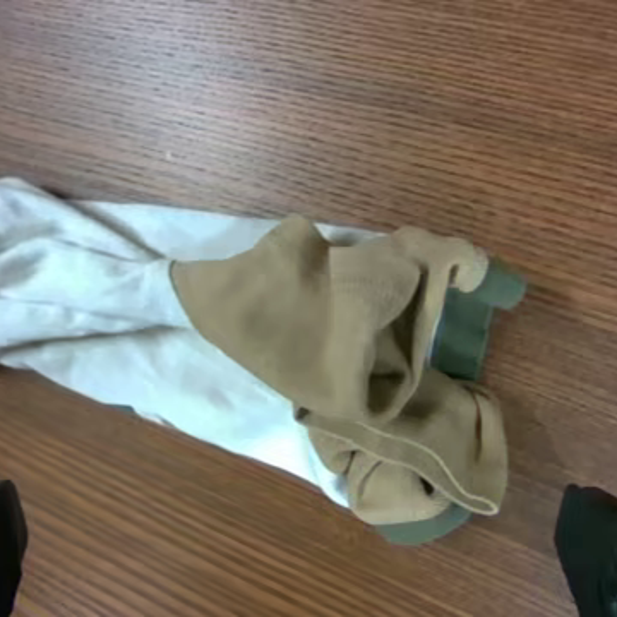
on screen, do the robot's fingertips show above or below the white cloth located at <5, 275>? below
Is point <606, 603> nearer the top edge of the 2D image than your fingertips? no
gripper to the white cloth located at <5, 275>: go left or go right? left
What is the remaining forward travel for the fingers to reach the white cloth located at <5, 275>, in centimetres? around 14.6 centimetres
